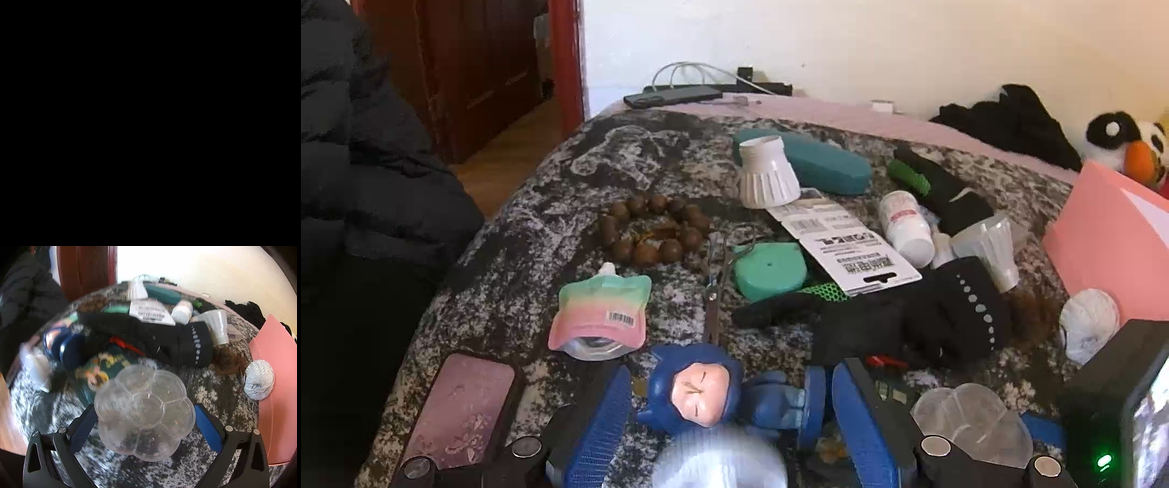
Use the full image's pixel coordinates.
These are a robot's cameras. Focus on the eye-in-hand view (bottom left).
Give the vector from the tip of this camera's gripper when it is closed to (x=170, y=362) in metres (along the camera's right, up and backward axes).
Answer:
(0.032, 0.049, -0.019)

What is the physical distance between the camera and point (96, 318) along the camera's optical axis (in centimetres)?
10.5

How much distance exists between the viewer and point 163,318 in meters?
0.192

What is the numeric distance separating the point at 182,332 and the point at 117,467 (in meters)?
0.196

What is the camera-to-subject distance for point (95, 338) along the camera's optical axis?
12.2 cm

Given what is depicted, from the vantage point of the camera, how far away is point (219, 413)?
0.118m

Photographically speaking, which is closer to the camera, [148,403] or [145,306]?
[148,403]

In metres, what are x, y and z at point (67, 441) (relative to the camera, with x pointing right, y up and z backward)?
(-0.052, -0.046, -0.051)

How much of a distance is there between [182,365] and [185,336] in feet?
0.148

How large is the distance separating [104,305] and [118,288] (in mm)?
218

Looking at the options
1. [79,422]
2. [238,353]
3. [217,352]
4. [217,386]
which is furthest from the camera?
[238,353]

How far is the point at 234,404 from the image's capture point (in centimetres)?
12.6

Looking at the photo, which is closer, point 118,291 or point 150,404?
point 150,404

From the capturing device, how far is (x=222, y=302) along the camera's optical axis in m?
0.485

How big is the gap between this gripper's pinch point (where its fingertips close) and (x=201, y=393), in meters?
0.071

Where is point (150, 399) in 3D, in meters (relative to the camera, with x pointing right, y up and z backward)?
(0.004, -0.025, -0.100)

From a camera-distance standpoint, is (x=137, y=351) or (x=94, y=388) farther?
(x=137, y=351)

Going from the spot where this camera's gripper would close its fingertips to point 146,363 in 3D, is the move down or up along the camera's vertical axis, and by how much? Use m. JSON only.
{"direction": "up", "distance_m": 0.047}

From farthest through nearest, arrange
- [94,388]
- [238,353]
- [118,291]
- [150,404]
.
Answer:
1. [118,291]
2. [238,353]
3. [94,388]
4. [150,404]

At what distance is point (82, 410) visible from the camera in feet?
0.365

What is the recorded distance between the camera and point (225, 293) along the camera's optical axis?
432 millimetres

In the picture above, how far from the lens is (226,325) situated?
0.518 ft

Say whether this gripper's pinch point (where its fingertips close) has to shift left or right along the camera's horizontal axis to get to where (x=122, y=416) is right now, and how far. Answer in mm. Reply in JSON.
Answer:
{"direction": "left", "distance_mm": 22}

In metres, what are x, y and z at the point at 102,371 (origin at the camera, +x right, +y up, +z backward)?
(-0.053, 0.000, -0.131)

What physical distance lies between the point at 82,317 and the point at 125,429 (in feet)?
0.396

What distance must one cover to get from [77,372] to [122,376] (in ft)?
0.225

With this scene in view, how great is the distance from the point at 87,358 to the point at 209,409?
168mm
